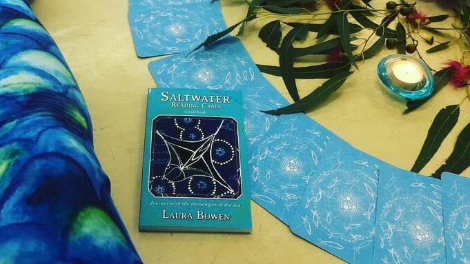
[request] I'd like the distance from the camera to the blue glass candle holder seen at x=406, y=76.
A) 50.0 cm
B) 94.5 cm
[reply] B
[request] How far does the eucalyptus leaf seen at x=313, y=96 lie from the point of view of this shot?
A) 52.7 cm
B) 94.0 cm
[reply] B
[request] Find the depth of the guidebook seen at x=195, y=163.
A) 47.6 cm
B) 88.8 cm
[reply] B
[request] What distance is there between the lit tealight candle seen at x=406, y=75 and the eucalyptus leaf seen at x=313, y=96?
A) 3.3 cm
B) 18.3 cm
C) 10.3 cm
D) 5.8 cm
[reply] C
[request] Quick one: depth of the lit tealight candle seen at x=406, y=75?
A) 21.6 cm
B) 94.6 cm
C) 10.3 cm
D) 45.2 cm
[reply] B
[request] Where along the depth axis is the point at x=174, y=38, counting from the camera?
A) 100.3 cm
B) 160.4 cm
[reply] A
[request] Give the depth of the point at x=271, y=52 relative to the camera.
A) 312.5 cm
B) 56.3 cm
C) 99.7 cm
D) 176.5 cm
[reply] C
[request] ok so the point at x=221, y=118 and the point at x=27, y=72, which one is further away from the camera in this shot
A) the point at x=27, y=72
B) the point at x=221, y=118
[reply] B
